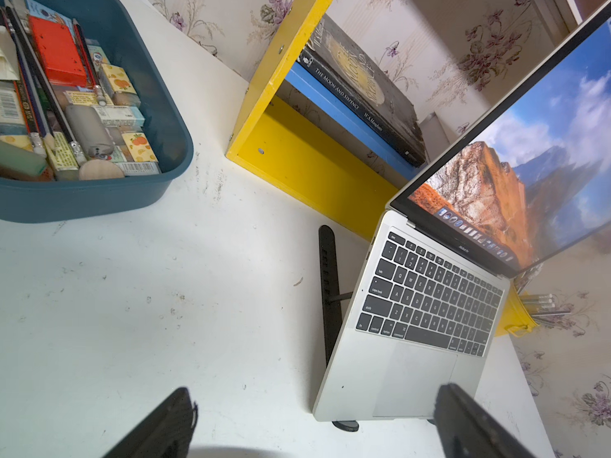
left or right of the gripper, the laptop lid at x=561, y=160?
right
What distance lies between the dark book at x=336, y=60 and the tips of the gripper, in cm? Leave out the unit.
35.3
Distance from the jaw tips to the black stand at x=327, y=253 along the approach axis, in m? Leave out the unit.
0.298
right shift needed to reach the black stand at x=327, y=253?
Yes
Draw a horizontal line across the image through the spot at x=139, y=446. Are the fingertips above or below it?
Above
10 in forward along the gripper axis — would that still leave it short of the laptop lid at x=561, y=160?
No
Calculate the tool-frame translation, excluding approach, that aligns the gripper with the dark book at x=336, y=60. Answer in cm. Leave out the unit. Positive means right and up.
(2.1, 11.8)
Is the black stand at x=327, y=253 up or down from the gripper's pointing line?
down
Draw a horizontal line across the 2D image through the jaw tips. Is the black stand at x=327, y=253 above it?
Yes
